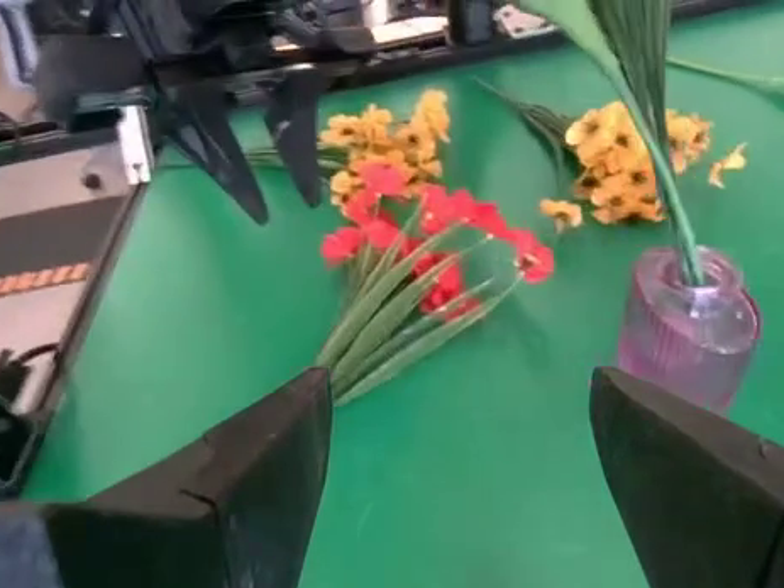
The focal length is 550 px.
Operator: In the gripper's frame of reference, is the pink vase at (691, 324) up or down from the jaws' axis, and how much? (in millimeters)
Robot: down 36 millimeters
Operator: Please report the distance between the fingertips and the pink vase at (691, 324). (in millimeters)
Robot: 169 millimeters
